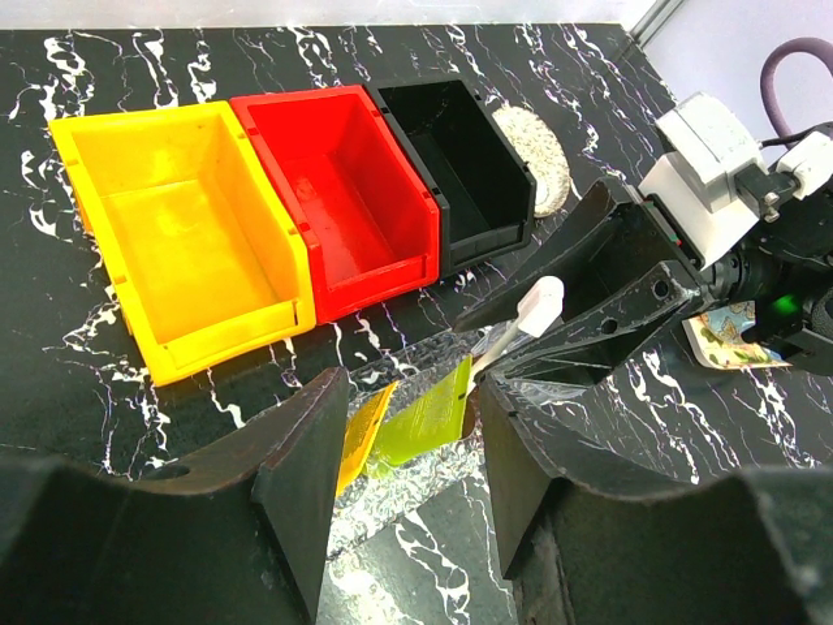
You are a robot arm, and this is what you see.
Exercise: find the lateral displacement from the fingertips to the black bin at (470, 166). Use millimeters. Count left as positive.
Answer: -54
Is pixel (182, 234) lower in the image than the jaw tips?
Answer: no
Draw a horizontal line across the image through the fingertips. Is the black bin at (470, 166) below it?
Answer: no
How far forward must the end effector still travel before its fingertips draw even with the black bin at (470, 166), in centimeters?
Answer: 38.4
